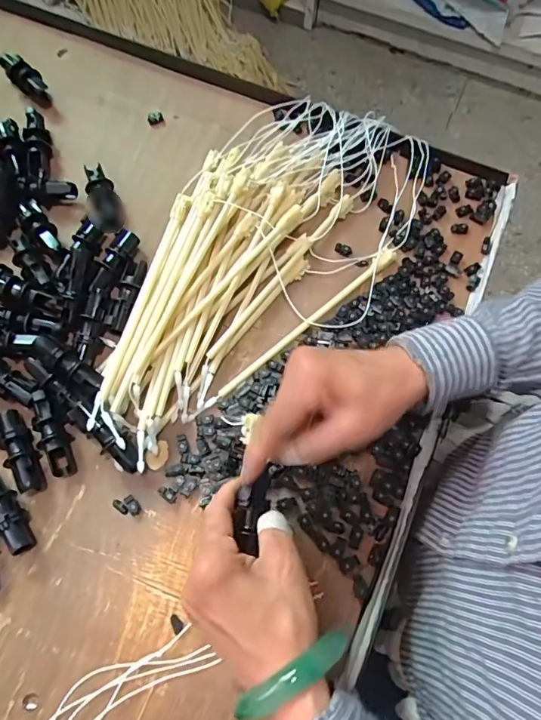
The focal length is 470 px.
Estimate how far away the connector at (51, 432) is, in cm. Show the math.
Opposite edges: (33, 392), (72, 475)
True size ~ 7.1 cm
Size in pixels = sqrt((72 - 33)**2 + (475 - 392)**2) = 92 px
Depth = focal length * true size / size in pixels = 470 * 7.1 / 92 = 36.3 cm
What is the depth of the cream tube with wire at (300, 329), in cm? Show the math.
Opposite edges: (209, 406), (393, 250)
True size ~ 20.8 cm
Size in pixels = sqrt((393 - 209)**2 + (406 - 250)**2) = 241 px
Depth = focal length * true size / size in pixels = 470 * 20.8 / 241 = 40.6 cm
